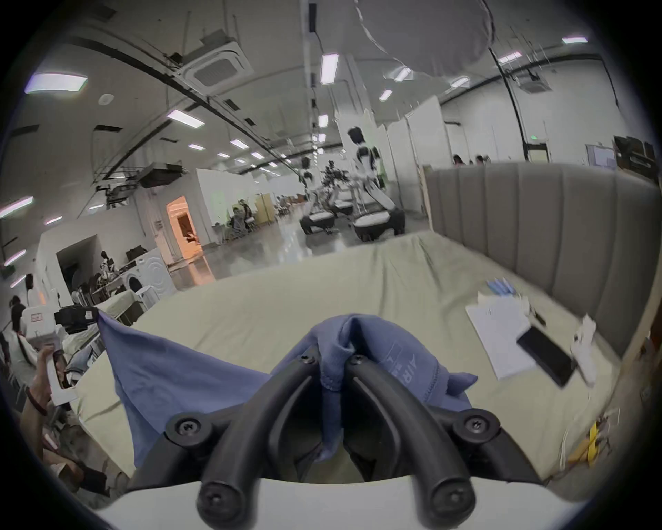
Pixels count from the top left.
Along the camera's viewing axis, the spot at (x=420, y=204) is 3.258 m out.
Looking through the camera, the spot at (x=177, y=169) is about 5.296 m away.
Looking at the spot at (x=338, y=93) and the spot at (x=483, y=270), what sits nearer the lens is the spot at (x=483, y=270).
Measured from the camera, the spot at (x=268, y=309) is 0.685 m away.
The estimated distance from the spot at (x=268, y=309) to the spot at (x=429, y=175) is 1.020 m.
